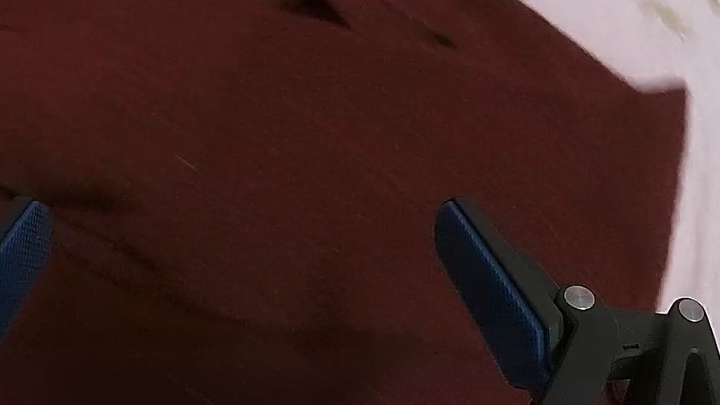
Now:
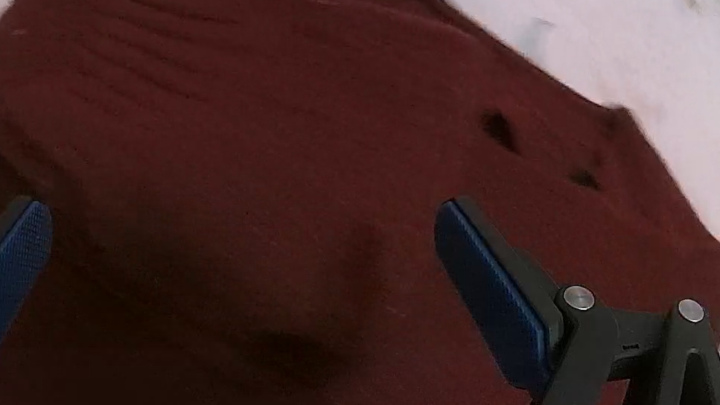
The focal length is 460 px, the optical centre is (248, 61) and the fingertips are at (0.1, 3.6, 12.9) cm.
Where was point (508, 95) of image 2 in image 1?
out of view
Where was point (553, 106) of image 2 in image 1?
out of view
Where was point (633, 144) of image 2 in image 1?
[500, 5]
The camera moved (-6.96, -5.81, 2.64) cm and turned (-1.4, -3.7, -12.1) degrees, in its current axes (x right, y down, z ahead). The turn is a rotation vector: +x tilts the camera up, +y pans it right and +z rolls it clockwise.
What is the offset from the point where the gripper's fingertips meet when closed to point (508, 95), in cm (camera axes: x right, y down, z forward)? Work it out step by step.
In image 1: out of view, so can't triangulate
Depth ~ 21.7 cm
Right of the camera ~ 13.9 cm
Down from the camera ~ 1.8 cm
From the fingertips = (right, down, depth) - fingertips = (13.9, 1.8, 21.7) - (0.1, 3.6, 12.9) = (13.8, -1.8, 8.8) cm
Is that point where the fingertips would close? no
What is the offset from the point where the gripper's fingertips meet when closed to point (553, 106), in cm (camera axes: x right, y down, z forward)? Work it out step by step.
In image 1: out of view, so can't triangulate
Depth ~ 21.7 cm
Right of the camera ~ 17.2 cm
Down from the camera ~ 2.5 cm
From the fingertips = (right, down, depth) - fingertips = (17.2, 2.5, 21.7) - (0.1, 3.6, 12.9) = (17.1, -1.1, 8.8) cm
Is that point where the fingertips would close? no
